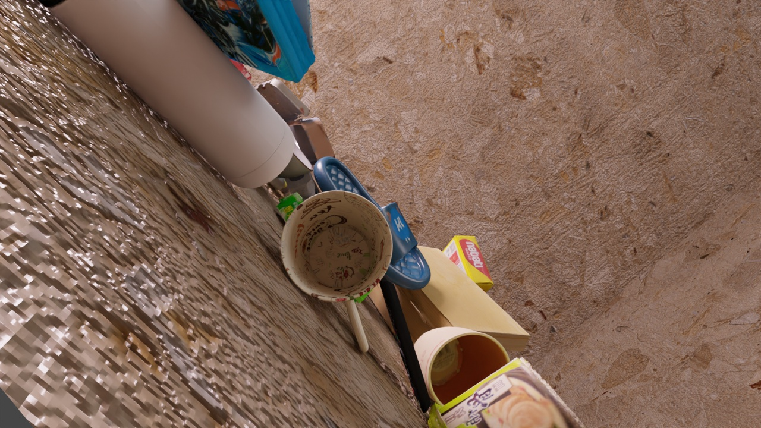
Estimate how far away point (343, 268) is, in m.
0.396
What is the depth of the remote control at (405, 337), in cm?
47.0
